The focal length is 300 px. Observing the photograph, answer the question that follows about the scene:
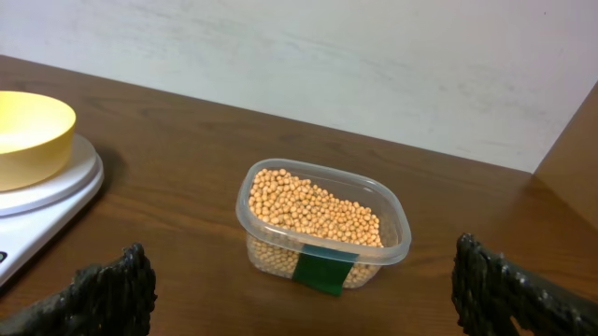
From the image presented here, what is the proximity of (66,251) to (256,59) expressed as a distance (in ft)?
1.39

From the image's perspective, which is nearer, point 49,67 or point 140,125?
point 140,125

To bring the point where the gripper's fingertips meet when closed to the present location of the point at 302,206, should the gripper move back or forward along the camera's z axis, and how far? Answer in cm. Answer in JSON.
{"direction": "forward", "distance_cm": 19.6}

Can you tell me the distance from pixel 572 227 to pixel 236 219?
556 millimetres

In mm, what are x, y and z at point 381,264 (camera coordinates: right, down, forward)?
(69, 80, 245)

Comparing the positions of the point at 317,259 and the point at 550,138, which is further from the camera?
the point at 550,138

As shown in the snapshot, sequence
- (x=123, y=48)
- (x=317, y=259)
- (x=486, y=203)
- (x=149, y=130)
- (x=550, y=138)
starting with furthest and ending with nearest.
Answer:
(x=550, y=138) → (x=123, y=48) → (x=486, y=203) → (x=149, y=130) → (x=317, y=259)

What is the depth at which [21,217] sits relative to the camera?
0.830 feet

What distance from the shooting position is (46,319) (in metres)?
0.06

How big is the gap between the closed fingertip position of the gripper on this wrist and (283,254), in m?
0.17

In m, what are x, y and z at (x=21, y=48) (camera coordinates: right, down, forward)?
(-0.505, -0.217, 0.552)

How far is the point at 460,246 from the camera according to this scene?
0.09 m

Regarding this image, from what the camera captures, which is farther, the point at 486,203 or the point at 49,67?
the point at 49,67

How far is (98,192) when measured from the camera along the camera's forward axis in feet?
1.08

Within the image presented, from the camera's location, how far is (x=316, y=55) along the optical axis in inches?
21.91

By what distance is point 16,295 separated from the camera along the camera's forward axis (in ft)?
0.74

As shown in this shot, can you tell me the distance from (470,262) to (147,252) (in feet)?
0.91

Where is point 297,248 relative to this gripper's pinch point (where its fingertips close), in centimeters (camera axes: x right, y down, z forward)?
(0.1, 3.0, 14.3)

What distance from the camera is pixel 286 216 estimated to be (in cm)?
27.4

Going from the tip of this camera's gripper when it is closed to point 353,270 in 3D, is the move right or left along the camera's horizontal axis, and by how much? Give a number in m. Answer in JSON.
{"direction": "right", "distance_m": 0.051}

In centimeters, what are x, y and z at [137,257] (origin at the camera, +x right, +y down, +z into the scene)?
(-5.0, 2.9, 9.5)

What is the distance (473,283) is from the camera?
80 mm

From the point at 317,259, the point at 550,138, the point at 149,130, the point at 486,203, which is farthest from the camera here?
the point at 550,138

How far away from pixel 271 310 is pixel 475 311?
0.21m

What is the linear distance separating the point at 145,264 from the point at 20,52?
0.69m

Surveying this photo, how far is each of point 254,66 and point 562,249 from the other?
575mm

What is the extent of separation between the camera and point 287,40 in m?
0.54
